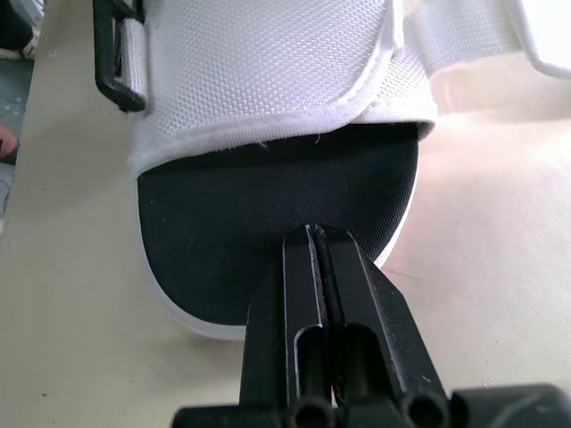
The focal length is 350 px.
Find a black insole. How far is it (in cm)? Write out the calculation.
Pixel: (217, 211)
Endpoints: (147, 255), (408, 201)
Apparent size = sqrt((408 - 147)^2 + (255 - 201)^2) = 267 px
Physical size: about 7.9 cm
Distance from the camera = focal length * physical size / apparent size = 350 * 7.9 / 267 = 10.4 cm
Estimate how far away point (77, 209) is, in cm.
13.8
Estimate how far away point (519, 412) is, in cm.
4.2
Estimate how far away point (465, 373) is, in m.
0.10
